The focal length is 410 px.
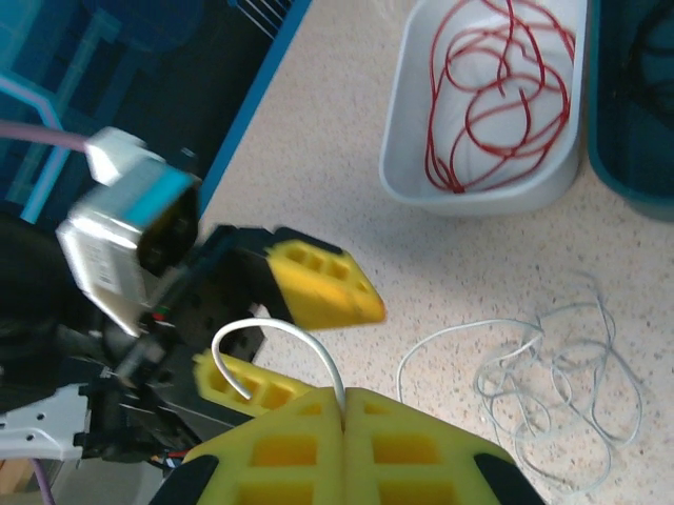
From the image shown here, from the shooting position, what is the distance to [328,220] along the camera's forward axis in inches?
19.51

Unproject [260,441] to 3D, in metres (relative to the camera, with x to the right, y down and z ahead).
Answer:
(-0.013, 0.031, 0.070)

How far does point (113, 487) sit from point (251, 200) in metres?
0.47

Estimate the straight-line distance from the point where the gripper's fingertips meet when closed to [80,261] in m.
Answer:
0.11

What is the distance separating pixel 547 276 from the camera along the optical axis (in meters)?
0.32

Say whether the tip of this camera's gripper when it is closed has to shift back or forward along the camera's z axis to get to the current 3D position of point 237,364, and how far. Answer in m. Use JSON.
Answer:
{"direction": "forward", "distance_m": 0.070}

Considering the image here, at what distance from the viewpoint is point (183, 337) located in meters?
0.18

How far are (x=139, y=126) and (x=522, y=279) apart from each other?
60.2 cm

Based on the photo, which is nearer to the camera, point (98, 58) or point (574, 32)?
point (574, 32)

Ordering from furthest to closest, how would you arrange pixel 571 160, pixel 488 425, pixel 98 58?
pixel 98 58, pixel 488 425, pixel 571 160

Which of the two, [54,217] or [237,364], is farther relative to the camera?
[54,217]

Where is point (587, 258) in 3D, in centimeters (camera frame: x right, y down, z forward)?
(18.7, 0.1, 30.7)

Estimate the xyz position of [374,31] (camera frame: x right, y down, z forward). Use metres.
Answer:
(0.048, -0.304, 0.551)

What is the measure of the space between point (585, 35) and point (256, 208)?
43.5cm

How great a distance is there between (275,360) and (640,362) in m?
0.35

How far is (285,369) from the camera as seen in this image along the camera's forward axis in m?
0.47

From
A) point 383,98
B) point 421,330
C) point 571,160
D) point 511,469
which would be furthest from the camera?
point 383,98

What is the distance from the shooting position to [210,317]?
0.645 feet

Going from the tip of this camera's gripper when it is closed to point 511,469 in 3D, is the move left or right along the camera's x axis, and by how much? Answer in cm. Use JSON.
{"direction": "right", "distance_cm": 2.3}

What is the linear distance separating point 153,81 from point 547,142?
0.57m

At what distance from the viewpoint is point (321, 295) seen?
205 millimetres

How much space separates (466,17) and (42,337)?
1.496 ft

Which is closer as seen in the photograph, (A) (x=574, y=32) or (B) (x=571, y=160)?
(B) (x=571, y=160)

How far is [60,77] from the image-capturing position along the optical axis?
0.56 meters

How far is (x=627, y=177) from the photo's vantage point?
0.988 feet

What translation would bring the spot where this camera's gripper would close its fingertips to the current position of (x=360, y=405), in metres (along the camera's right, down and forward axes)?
(0.003, -0.006, -0.013)

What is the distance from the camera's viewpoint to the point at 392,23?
0.53 meters
